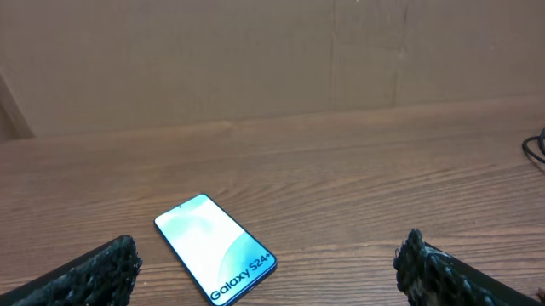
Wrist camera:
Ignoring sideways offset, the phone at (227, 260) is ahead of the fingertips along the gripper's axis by 5.4 in.
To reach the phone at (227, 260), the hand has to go left.
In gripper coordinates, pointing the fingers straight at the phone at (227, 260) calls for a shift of 1.8 in left and 6.0 in down.
